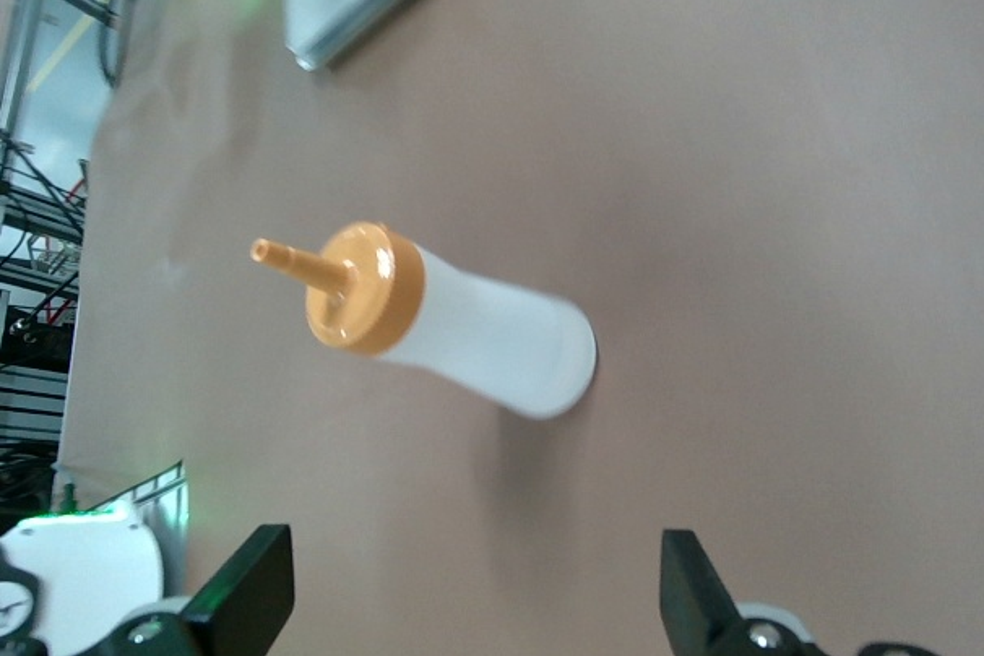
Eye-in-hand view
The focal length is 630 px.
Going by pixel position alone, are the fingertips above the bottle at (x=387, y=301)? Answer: no
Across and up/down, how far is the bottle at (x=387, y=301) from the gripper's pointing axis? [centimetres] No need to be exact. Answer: 4 to the left, 5 up
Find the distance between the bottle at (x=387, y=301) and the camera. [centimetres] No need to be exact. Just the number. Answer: 24
